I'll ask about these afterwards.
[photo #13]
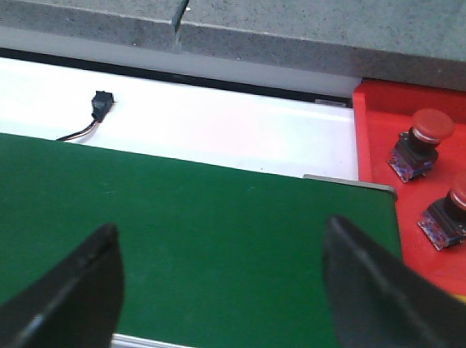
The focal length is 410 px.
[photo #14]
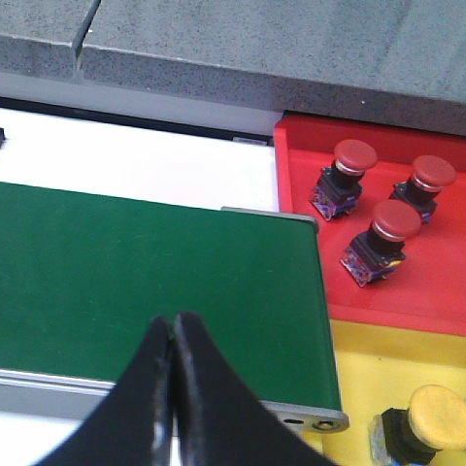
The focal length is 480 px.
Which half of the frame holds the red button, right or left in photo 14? right
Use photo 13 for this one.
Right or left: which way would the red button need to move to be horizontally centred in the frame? left
